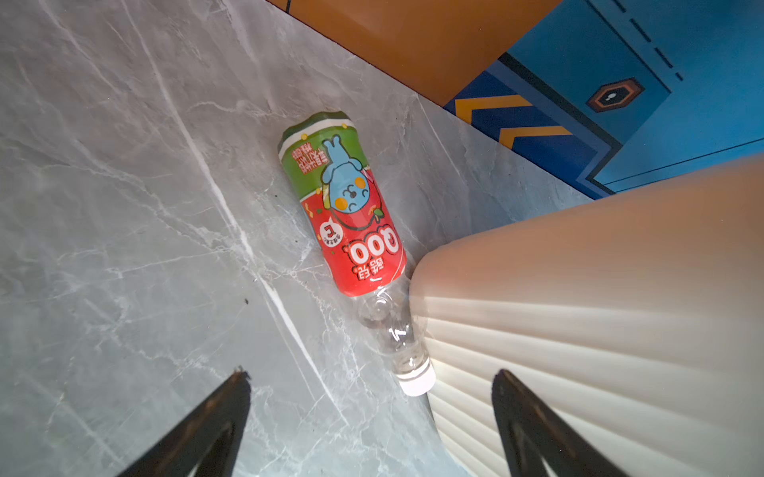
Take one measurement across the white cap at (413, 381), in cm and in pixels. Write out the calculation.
True span: about 2.9 cm
Edges: (402, 388), (434, 371)
Span in pixels = sqrt((434 - 402)^2 + (388 - 371)^2) = 36 px
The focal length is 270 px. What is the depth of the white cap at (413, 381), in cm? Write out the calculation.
Depth = focal length * true span / span in pixels = 270 * 2.9 / 36 = 21.8 cm
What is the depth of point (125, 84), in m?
0.188
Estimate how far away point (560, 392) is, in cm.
12.6
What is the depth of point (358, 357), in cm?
23.3
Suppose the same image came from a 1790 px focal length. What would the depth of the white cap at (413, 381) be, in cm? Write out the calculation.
Depth = focal length * true span / span in pixels = 1790 * 2.9 / 36 = 144.2 cm
